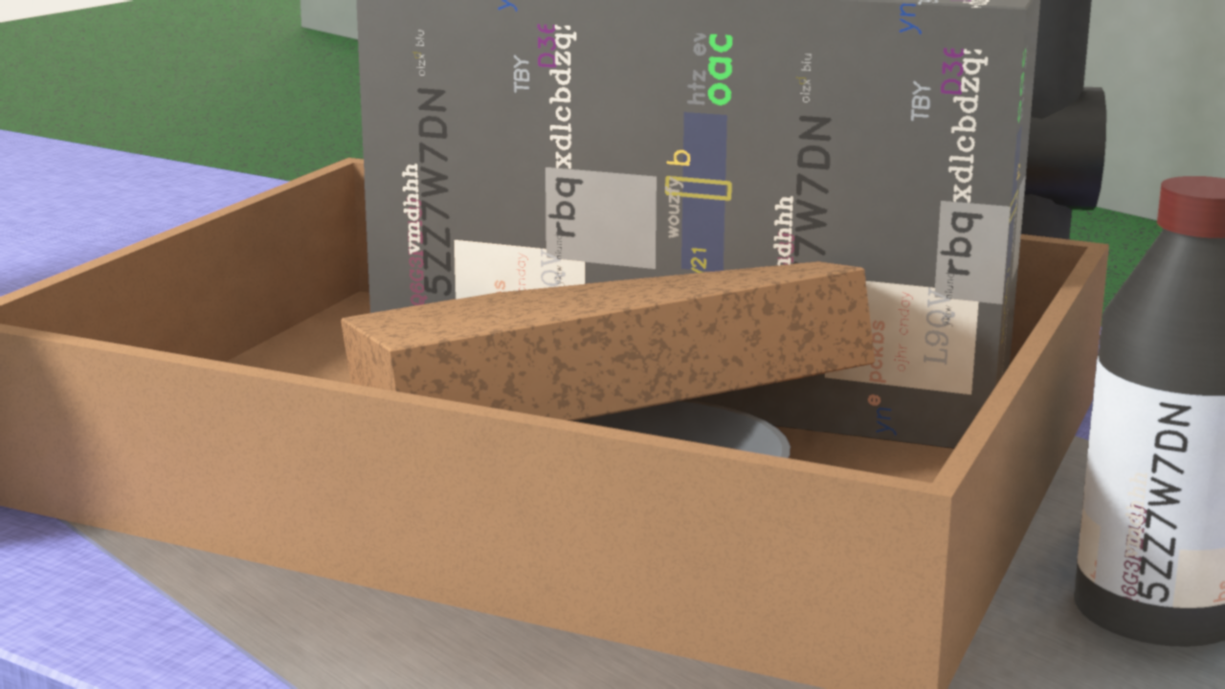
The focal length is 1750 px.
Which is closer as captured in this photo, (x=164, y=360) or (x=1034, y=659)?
(x=1034, y=659)

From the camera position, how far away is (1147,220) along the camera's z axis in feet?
11.597

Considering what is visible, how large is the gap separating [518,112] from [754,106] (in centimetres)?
10.6

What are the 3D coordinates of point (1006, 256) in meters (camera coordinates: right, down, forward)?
(0.161, -0.036, 0.717)

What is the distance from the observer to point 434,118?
0.779 metres

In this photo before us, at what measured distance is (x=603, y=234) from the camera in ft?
2.529

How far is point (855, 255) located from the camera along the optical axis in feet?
2.417

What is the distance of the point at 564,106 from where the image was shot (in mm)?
757

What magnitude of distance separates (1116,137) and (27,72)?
3.066 meters

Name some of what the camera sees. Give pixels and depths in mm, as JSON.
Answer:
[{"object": "box", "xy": [618, 340], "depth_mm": 674}]

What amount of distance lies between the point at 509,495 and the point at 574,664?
6.1 cm

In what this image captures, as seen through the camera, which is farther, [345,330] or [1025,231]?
[1025,231]

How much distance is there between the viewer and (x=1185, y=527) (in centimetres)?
58.2

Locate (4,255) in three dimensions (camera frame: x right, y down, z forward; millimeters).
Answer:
(-360, -53, 1036)

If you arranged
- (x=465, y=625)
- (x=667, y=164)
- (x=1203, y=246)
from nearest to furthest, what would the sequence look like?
(x=1203, y=246) → (x=465, y=625) → (x=667, y=164)

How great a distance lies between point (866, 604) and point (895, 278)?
0.703ft

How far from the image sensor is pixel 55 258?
3.377ft

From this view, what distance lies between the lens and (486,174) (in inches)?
30.70
